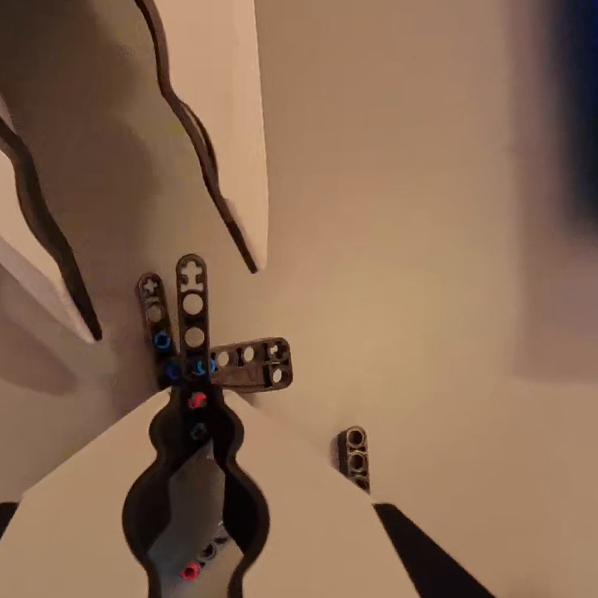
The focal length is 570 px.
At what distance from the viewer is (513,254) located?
233mm

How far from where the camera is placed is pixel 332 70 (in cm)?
24.1

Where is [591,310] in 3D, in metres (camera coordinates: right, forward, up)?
(0.102, 0.233, -0.009)

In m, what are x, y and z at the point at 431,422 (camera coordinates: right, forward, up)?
(0.045, 0.205, -0.045)

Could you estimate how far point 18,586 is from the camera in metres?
0.066

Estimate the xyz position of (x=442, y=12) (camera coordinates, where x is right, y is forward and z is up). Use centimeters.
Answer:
(4.8, 25.9, 9.8)

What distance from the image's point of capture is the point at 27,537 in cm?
7.5

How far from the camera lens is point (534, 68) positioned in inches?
10.24

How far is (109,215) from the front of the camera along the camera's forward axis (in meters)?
0.203

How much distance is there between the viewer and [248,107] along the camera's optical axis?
0.145 meters

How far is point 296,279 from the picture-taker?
211mm

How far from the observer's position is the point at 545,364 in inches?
8.75
